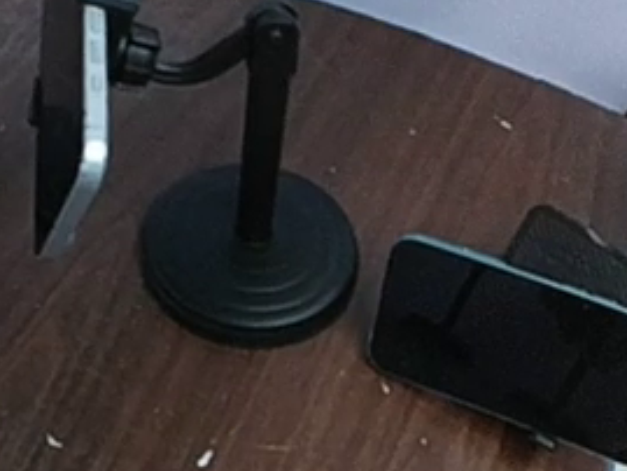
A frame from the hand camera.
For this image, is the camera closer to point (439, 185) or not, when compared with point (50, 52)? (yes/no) No
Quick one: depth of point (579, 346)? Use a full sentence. Measured from the camera, point (579, 346) is 33.2 centimeters away.
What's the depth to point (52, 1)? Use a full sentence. Relative to the camera, point (52, 1) sits at a depth of 30.6 centimeters.
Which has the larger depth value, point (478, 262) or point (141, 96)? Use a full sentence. When point (478, 262) and point (141, 96) are compared by camera distance, the farther is point (141, 96).
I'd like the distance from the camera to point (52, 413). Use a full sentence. Point (52, 413) appears at a camera distance of 33.6 centimeters.
